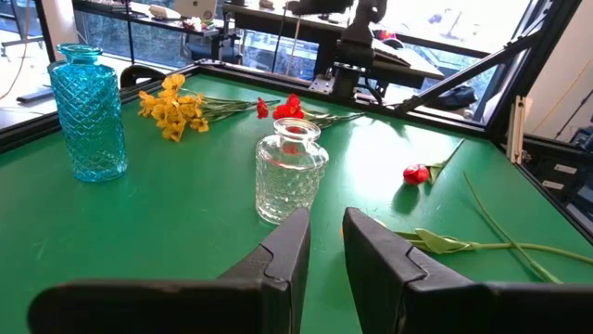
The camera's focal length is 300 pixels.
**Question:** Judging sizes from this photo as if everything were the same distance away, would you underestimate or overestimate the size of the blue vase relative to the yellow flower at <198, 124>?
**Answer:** overestimate

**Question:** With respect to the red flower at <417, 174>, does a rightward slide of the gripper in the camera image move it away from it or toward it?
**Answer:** toward it

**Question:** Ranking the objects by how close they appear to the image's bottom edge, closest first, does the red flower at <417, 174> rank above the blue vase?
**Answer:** yes

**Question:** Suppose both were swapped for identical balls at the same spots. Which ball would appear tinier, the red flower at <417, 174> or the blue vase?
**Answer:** the red flower

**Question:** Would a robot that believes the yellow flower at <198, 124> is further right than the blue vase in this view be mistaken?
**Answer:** no

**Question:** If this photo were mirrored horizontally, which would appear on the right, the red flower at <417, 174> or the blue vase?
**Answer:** the blue vase

